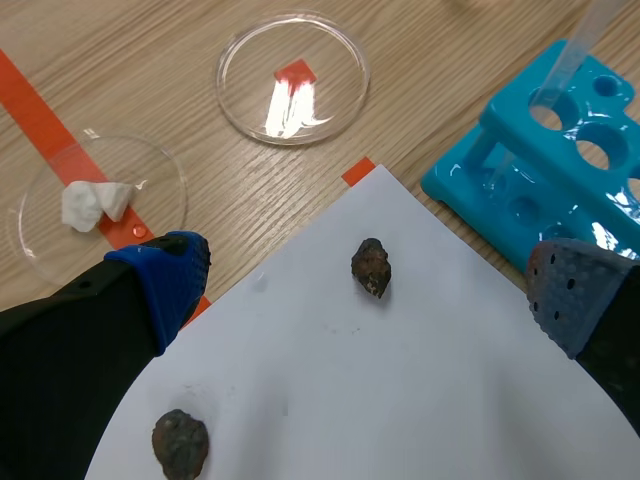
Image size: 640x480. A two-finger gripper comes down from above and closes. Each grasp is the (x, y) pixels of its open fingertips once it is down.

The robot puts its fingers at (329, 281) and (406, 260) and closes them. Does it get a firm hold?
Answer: Yes

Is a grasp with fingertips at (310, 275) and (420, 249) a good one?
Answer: Yes

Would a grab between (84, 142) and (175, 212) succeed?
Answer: No

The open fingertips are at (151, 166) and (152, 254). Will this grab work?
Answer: No

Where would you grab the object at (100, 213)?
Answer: [[52, 171], [141, 247]]

